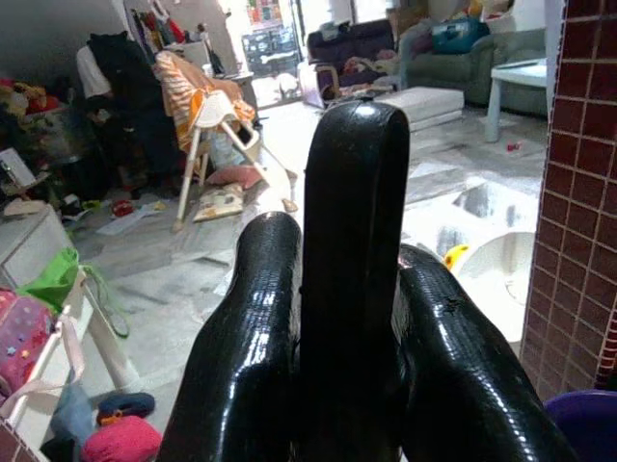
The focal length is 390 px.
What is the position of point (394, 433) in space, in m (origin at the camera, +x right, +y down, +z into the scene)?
(0.015, 0.036, 0.067)

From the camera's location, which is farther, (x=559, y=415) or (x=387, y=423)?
(x=559, y=415)

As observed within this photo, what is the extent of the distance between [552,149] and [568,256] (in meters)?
0.18

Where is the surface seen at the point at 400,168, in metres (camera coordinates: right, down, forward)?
(0.015, -0.010, 0.064)

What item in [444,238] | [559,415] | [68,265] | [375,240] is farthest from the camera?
[444,238]

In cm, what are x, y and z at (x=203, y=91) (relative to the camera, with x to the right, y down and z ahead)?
(-52.2, -66.9, 191.0)

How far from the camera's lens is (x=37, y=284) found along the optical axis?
3.011 ft

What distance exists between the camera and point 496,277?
122.7cm

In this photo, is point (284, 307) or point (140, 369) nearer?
point (284, 307)

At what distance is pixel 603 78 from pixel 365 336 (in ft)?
2.07

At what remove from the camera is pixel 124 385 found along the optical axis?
3.714 ft

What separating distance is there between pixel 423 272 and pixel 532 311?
2.771 feet

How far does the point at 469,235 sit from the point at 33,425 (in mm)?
1495

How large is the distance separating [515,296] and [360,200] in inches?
51.17

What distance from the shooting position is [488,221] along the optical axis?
166.6 cm

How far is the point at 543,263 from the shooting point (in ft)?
2.37

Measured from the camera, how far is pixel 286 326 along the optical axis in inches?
2.46

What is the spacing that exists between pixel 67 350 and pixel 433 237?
133.0 cm

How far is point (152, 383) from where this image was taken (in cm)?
119.8

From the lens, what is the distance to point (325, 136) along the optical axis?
6.5 cm

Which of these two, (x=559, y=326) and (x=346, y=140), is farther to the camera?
(x=559, y=326)

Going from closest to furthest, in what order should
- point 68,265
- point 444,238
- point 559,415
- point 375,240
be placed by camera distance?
point 375,240, point 559,415, point 68,265, point 444,238

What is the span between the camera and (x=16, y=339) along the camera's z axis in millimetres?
724
